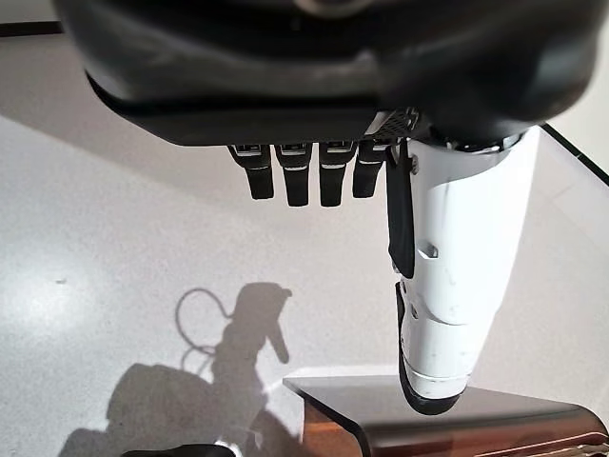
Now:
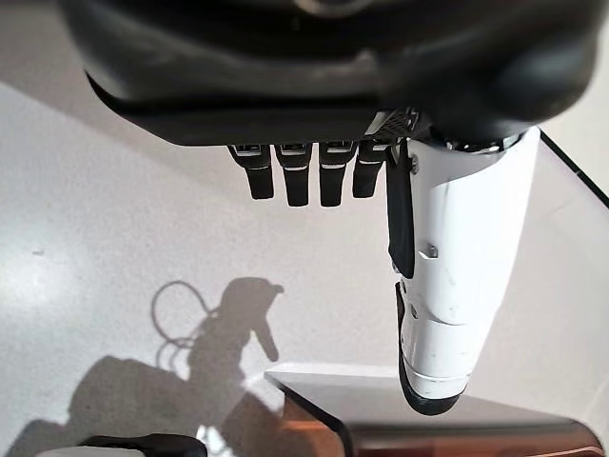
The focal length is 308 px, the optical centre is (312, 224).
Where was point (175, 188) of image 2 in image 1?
[183, 207]
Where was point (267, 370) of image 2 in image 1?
[285, 377]
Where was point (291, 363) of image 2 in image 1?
[308, 367]
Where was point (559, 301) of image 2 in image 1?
[566, 286]
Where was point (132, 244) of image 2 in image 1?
[148, 266]
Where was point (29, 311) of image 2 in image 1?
[59, 338]
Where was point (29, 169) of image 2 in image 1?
[45, 203]
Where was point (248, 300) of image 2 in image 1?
[262, 310]
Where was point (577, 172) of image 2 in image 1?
[578, 156]
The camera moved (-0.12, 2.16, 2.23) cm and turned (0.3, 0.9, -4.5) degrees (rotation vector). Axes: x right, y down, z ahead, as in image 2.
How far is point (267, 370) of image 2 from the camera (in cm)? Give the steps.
Match in image 1: (285, 377)
Lens distortion: small
Without the rotation = (285, 377) rotated by (-0.3, -0.9, 4.5) degrees = (268, 376)
Shift in y = 376 - 370 = 6 px, too small to triangulate
Depth ≈ 54.6 cm
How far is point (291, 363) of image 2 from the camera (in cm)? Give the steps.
Match in image 1: (308, 367)
Lens distortion: small
Without the rotation = (308, 367) rotated by (-0.3, -0.9, 4.5) degrees = (292, 368)
Shift in y = 368 - 363 = 5 px, too small to triangulate
Depth ≈ 56.6 cm
